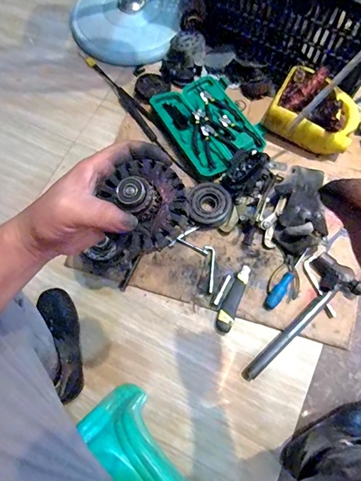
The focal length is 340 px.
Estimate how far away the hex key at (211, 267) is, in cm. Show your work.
Endpoints: (209, 246), (212, 294)
Real size ≈ 11.6 cm
Apparent size = sqrt((212 - 209)^2 + (294 - 246)^2) = 48 px
Depth = focal length * real size / apparent size = 340 * 11.6 / 48 = 82.2 cm
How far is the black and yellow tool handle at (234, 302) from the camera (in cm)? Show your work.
Endpoints: (244, 265), (221, 333)
Real size ≈ 16.8 cm
Apparent size = sqrt((244 - 221)^2 + (333 - 265)^2) = 72 px
Depth = focal length * real size / apparent size = 340 * 16.8 / 72 = 79.3 cm
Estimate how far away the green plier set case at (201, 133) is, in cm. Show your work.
Endpoints: (164, 93), (221, 174)
Real size ≈ 27.5 cm
Apparent size = sqrt((221 - 164)^2 + (174 - 93)^2) = 99 px
Depth = focal length * real size / apparent size = 340 * 27.5 / 99 = 94.4 cm
